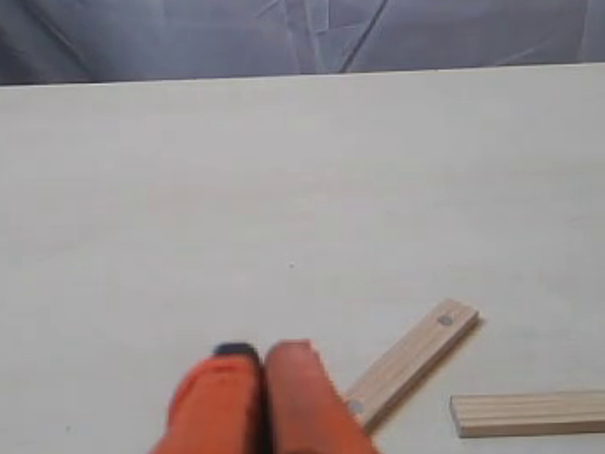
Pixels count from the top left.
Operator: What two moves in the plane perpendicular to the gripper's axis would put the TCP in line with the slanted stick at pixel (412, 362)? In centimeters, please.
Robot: 7.2 to the right, 15.3 down
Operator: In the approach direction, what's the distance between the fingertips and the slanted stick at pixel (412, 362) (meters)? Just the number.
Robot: 0.247
